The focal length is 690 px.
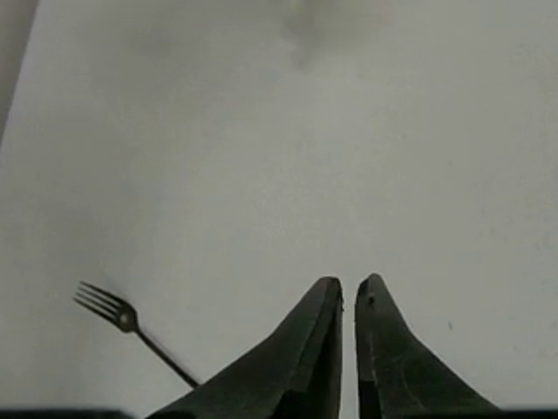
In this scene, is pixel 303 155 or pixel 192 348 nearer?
pixel 303 155

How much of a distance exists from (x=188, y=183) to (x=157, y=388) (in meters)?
0.169

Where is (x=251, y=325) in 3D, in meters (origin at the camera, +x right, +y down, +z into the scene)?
(-0.020, 0.087, 0.524)

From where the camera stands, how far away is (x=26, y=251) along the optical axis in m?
0.703

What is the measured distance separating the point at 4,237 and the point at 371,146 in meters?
0.428

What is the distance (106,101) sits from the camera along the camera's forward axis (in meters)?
0.656

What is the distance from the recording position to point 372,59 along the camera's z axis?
0.481 meters

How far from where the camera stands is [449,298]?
42.8cm

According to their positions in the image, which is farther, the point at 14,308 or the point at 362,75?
the point at 14,308

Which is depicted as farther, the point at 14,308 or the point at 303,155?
the point at 14,308

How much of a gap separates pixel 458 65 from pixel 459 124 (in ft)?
0.132

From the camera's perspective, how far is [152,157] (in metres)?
0.610

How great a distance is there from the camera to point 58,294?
66.6 centimetres

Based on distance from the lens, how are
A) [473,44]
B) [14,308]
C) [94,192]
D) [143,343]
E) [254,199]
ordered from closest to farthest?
[473,44] → [254,199] → [143,343] → [94,192] → [14,308]

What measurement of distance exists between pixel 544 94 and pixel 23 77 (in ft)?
1.793

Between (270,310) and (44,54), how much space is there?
0.388 m

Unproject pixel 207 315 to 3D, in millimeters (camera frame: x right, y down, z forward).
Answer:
(-54, 83, 552)

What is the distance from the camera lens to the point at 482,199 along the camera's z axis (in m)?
0.420

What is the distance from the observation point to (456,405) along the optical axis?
0.255 ft

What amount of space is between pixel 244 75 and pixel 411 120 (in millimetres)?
159

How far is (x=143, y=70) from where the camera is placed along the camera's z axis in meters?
0.631

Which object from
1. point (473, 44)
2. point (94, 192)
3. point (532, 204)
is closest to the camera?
point (532, 204)

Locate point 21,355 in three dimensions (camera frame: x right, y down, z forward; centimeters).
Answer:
(-24.2, 13.9, 69.0)
